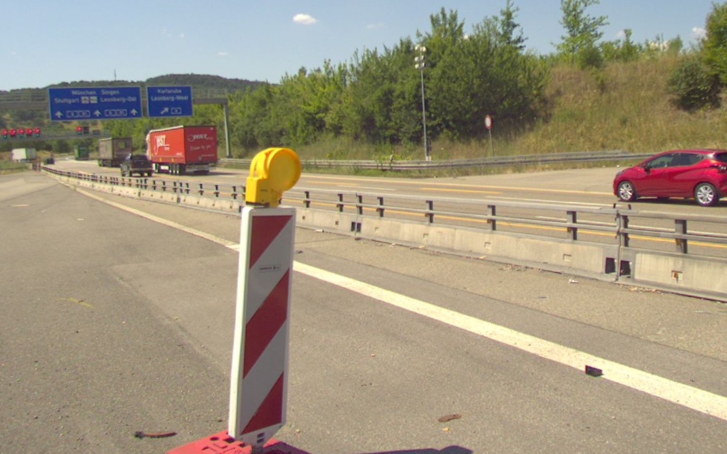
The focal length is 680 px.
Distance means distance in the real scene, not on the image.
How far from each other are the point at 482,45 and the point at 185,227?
127ft

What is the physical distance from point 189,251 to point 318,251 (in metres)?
2.46

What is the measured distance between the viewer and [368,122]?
54500 millimetres

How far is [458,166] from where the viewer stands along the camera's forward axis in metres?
43.3

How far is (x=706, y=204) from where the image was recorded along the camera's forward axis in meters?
16.7

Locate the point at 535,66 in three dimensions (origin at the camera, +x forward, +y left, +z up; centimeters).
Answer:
(5348, -1395, 1259)

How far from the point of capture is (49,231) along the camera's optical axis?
56.8 ft

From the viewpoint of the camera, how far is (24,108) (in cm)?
7160

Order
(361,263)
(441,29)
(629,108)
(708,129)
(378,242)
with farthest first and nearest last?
1. (441,29)
2. (629,108)
3. (708,129)
4. (378,242)
5. (361,263)

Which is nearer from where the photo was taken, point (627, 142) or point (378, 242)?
point (378, 242)

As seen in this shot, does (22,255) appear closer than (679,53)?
Yes

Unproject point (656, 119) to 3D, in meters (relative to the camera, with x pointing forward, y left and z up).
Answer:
(40.66, -18.16, 6.43)

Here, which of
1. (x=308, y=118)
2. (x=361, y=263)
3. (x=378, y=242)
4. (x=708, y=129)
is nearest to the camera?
(x=361, y=263)

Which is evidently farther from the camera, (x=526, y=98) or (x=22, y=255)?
(x=526, y=98)

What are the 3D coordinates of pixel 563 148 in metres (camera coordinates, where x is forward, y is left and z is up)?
(40.65, -12.27, 4.60)

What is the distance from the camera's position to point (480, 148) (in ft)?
147

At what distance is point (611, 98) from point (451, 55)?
10959mm

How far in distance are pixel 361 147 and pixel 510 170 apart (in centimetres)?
2167

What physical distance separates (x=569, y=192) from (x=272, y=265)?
770 inches

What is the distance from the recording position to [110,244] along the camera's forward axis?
1375 centimetres

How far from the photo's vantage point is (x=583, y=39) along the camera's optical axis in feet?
178

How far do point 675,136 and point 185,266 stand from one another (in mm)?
35385

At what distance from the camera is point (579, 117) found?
43.0 metres
